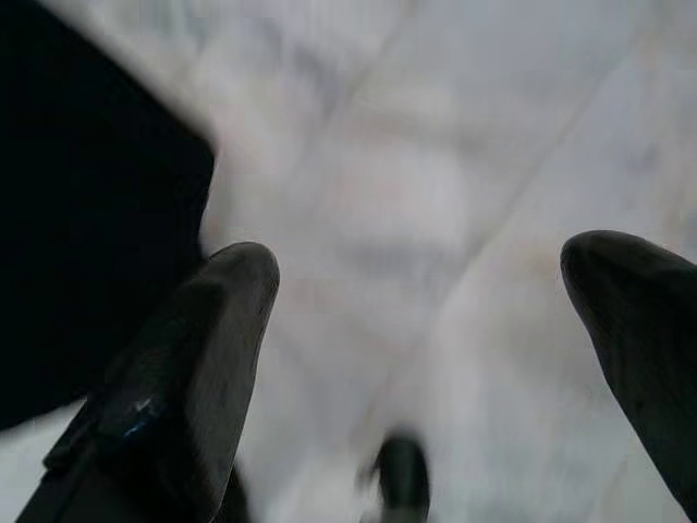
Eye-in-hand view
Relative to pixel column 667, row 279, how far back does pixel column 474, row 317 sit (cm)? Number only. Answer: 54.9
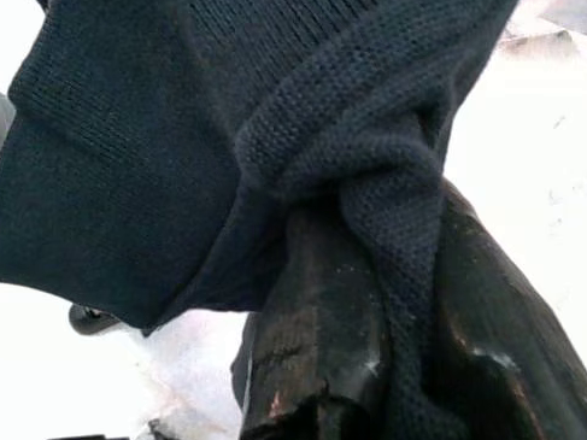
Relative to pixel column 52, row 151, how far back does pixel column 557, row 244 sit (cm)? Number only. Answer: 77.2
